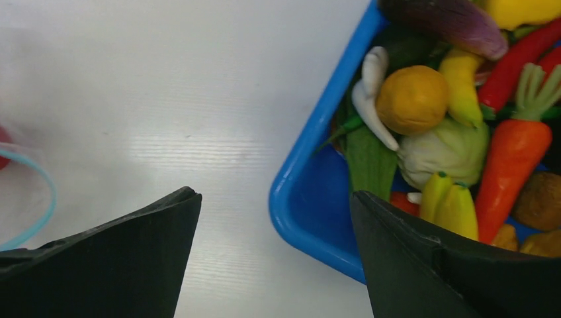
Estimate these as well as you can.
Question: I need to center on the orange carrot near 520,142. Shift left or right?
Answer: right

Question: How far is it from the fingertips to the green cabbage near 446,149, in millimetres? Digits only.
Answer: 207

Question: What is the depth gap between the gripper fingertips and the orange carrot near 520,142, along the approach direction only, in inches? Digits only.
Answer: 3.7

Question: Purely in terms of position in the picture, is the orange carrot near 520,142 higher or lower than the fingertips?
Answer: higher

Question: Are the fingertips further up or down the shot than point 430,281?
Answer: up

